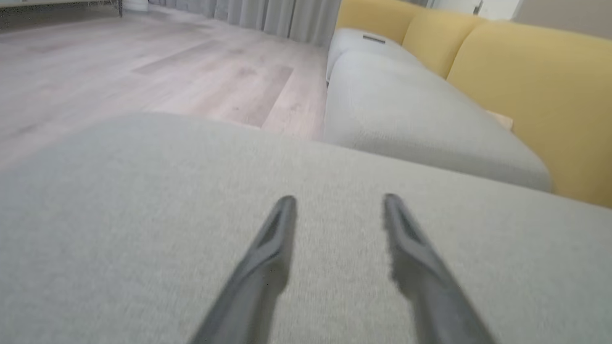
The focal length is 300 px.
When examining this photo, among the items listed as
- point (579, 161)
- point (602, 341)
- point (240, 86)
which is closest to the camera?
point (602, 341)

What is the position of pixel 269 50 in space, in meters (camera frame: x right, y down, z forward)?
(-0.316, -1.080, 2.737)

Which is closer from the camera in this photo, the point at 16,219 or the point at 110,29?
the point at 16,219

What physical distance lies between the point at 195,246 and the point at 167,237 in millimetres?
25

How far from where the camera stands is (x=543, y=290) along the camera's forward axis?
0.257 metres

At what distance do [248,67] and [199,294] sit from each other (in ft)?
6.883

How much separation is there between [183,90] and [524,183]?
1.459m

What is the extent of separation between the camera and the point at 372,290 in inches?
9.16

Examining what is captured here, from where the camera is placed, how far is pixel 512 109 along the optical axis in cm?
97.6

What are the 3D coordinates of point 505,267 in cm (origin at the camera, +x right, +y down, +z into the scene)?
(19.8, 9.5, 27.6)

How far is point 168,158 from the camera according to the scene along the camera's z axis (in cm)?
35.2

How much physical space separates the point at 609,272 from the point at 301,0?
147.24 inches

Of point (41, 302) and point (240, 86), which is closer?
point (41, 302)

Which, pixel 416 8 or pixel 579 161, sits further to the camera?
pixel 416 8

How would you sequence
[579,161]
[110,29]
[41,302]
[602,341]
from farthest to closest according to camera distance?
[110,29], [579,161], [602,341], [41,302]

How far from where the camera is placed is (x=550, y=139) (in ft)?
2.553

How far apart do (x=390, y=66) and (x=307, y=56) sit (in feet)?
6.142

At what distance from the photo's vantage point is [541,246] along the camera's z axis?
31.5 cm

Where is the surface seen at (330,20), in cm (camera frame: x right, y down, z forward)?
(28.3, -175.7, 347.6)

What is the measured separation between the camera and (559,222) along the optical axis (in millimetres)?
378

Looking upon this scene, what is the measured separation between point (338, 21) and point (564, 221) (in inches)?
111.20

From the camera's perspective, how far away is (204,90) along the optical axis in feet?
5.178

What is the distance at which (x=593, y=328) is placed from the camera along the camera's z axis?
9.01 inches
